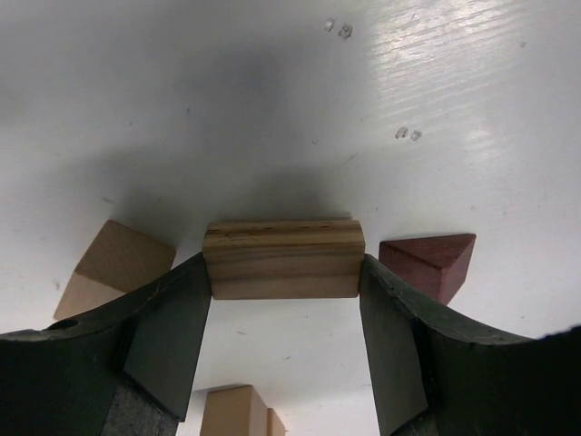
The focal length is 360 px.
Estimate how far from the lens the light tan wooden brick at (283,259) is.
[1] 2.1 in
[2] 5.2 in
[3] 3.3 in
2
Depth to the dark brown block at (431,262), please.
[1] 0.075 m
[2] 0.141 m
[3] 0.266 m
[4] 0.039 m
2
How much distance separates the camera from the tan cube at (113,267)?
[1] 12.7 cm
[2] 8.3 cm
1
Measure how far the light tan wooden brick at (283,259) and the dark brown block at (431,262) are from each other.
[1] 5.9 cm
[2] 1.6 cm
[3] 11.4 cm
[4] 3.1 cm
1
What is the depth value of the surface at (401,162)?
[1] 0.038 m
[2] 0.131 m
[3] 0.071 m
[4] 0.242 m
2
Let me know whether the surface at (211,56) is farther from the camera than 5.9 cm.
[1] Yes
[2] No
1
